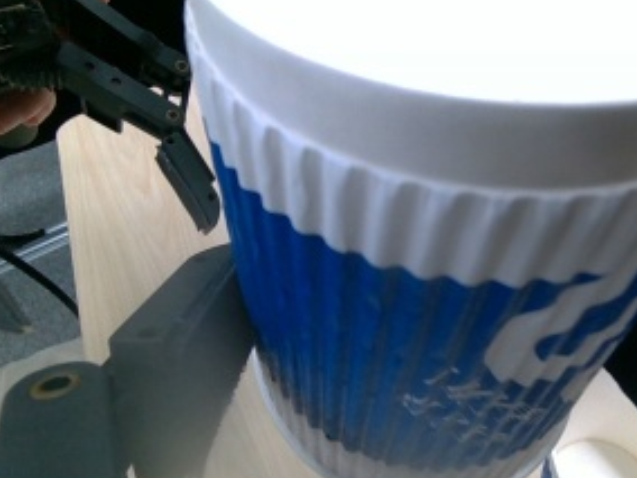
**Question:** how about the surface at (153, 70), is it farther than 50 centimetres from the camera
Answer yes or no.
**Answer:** No.

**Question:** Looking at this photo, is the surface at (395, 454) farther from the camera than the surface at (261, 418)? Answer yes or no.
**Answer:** No.

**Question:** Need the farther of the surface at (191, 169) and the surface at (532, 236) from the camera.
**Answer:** The surface at (191, 169).

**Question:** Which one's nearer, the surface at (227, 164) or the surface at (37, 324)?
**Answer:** The surface at (227, 164).

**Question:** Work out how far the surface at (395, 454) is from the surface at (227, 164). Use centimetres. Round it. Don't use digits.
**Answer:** Five centimetres.

